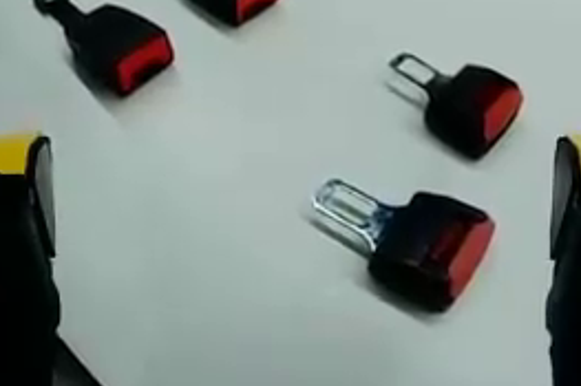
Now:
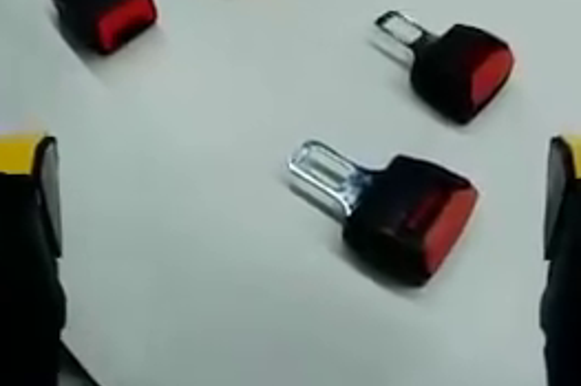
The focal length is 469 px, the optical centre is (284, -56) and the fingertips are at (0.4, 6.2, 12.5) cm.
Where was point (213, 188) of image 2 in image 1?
[237, 227]
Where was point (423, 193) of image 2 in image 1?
[443, 226]
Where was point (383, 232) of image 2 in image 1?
[408, 264]
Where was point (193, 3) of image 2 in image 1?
[208, 45]
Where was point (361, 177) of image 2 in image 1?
[383, 213]
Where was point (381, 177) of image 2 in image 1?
[402, 213]
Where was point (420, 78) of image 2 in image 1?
[435, 117]
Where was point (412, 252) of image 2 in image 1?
[436, 281]
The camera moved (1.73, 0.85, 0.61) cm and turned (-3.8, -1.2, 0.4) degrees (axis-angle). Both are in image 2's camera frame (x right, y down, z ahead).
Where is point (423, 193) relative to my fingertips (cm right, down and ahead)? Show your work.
Same point in image 1: (443, 226)
Lens distortion: too large to triangulate
Depth: about 17.1 cm
Right of the camera: about 5.8 cm
Down from the camera: about 10.5 cm
Offset = (right, down, depth) - fingertips = (5.8, 10.5, 17.1) - (0.4, 6.2, 12.5) = (5.4, 4.3, 4.6) cm
Would the fingertips close on that exact spot? no
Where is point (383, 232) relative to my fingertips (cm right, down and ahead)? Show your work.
Same point in image 1: (408, 264)
Lens distortion: too large to triangulate
Depth: about 16.2 cm
Right of the camera: about 4.0 cm
Down from the camera: about 11.8 cm
Offset = (right, down, depth) - fingertips = (4.0, 11.8, 16.2) - (0.4, 6.2, 12.5) = (3.6, 5.6, 3.7) cm
Would the fingertips close on that exact spot? no
